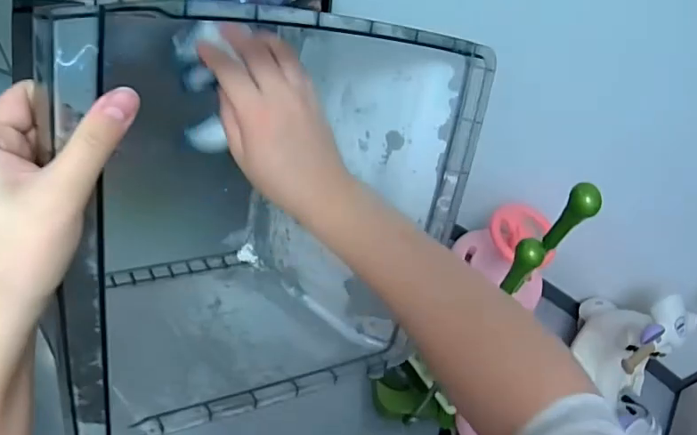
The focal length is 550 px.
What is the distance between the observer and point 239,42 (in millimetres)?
394

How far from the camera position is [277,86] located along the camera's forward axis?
1.268ft

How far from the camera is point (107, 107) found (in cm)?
21.7

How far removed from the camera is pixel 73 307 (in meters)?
0.254

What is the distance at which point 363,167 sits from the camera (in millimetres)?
472

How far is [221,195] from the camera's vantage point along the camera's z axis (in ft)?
1.946

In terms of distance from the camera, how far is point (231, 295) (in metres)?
0.527

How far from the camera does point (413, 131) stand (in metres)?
0.438
